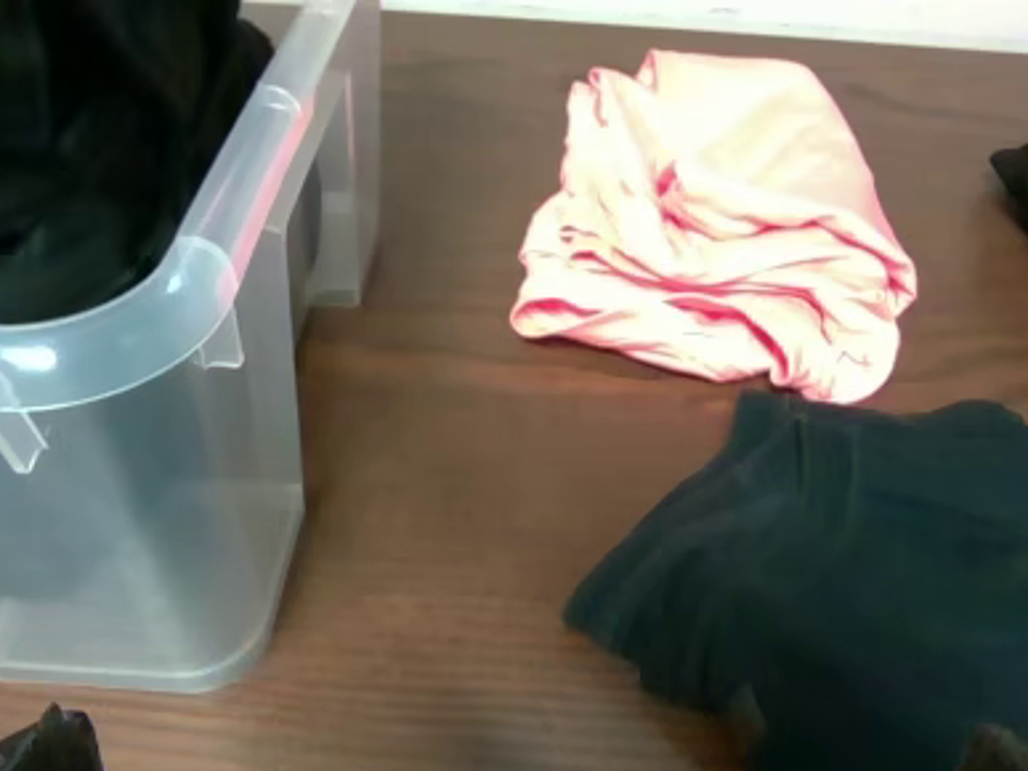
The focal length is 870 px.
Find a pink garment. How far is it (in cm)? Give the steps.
Location: (713, 256)
Edge pixels: (560, 177), (907, 256)
Apparent size = √((907 − 560)² + (256 − 177)²) = 356 px
Actual size ≈ 14.5 cm
Distance = focal length × actual size / apparent size = 870 × 14.5 / 356 = 35.4 cm
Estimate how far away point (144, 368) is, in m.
0.130
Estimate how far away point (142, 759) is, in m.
0.222
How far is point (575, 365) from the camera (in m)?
0.327
